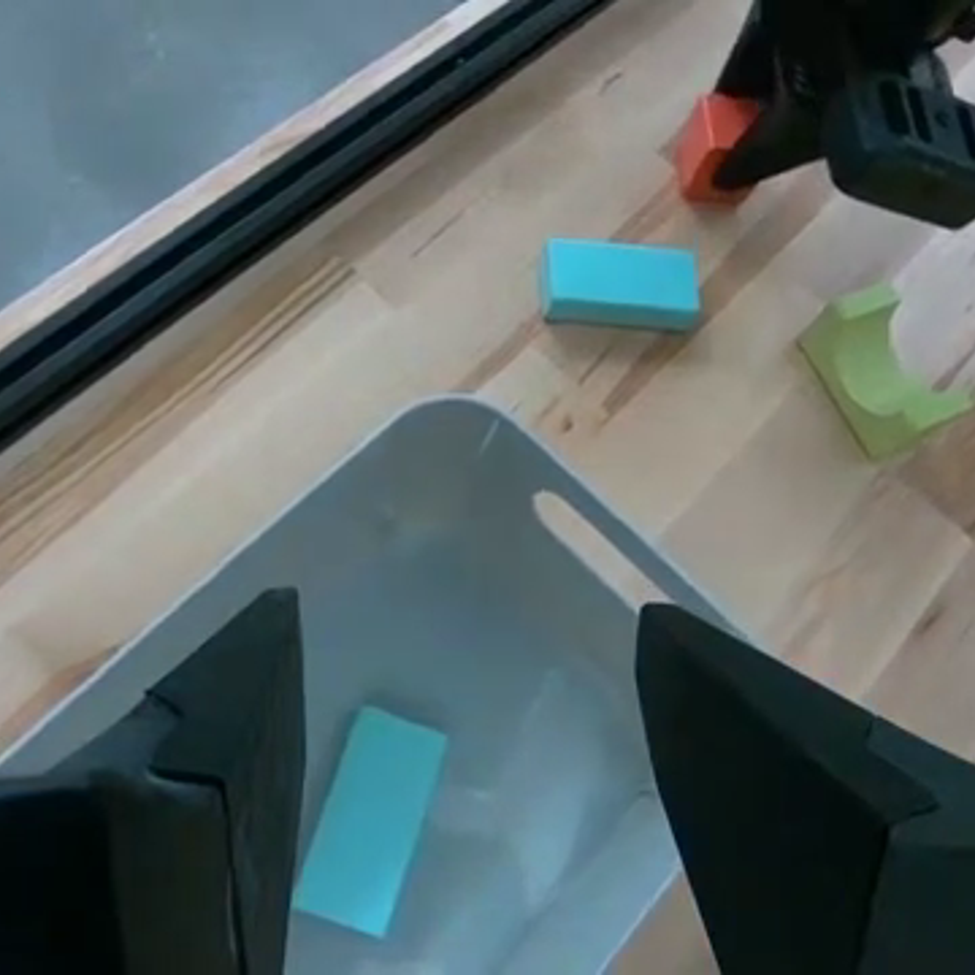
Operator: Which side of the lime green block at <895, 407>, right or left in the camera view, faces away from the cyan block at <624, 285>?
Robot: Right.
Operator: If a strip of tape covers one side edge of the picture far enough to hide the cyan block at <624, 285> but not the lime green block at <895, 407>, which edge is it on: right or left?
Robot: Left.
